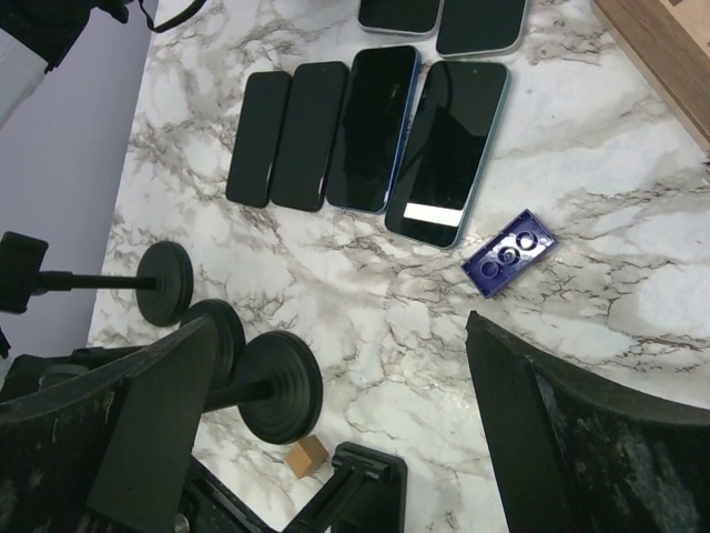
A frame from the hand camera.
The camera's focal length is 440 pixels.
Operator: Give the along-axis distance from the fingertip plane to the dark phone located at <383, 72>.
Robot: about 30.1 cm
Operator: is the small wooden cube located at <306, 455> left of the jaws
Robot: yep
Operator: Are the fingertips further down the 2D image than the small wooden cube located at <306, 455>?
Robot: nope
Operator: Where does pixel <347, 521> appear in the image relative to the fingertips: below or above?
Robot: below
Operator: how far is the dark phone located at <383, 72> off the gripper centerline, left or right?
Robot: 3.1 cm right
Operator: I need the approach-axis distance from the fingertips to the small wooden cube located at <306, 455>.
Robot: about 4.2 cm
